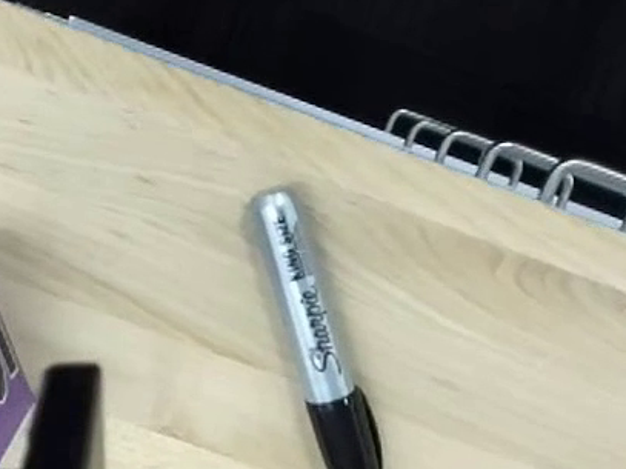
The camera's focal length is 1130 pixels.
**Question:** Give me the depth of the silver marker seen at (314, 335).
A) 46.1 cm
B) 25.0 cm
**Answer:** A)

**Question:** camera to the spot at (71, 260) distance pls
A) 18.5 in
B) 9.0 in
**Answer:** A)

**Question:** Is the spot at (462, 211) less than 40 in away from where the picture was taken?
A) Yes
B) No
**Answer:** A)

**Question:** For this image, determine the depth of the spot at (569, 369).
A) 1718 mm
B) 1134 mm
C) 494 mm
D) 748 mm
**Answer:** C)

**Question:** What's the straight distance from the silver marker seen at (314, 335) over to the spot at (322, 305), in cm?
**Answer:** 1.3 cm.

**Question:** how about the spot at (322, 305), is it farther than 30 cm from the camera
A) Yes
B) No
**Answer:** A)

